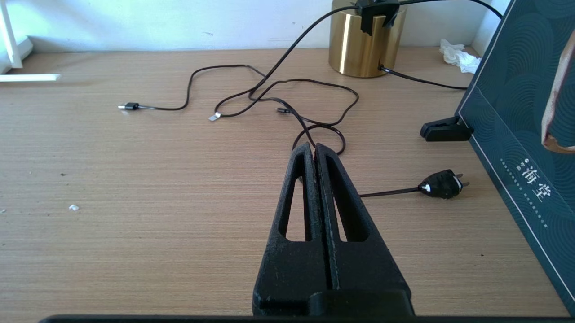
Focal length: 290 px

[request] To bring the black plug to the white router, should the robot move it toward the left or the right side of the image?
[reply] Left.
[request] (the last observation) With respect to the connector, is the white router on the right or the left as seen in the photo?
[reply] Left.
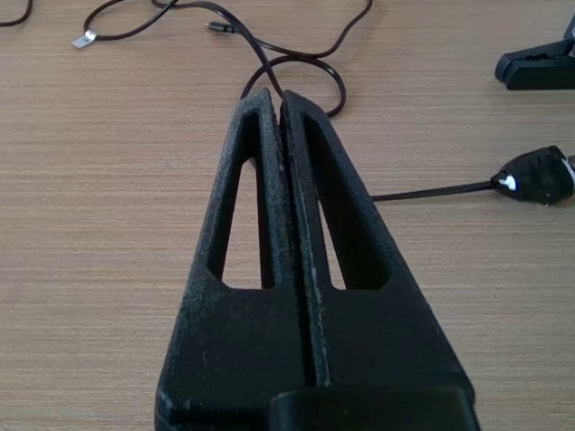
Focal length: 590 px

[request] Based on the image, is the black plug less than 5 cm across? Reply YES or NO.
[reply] YES.
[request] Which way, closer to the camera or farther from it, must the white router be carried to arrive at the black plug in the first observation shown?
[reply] Closer.
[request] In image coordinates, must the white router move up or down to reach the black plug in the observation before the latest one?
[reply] Down.
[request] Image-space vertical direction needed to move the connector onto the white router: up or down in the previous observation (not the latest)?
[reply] Up.
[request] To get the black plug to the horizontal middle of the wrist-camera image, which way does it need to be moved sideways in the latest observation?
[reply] Left.
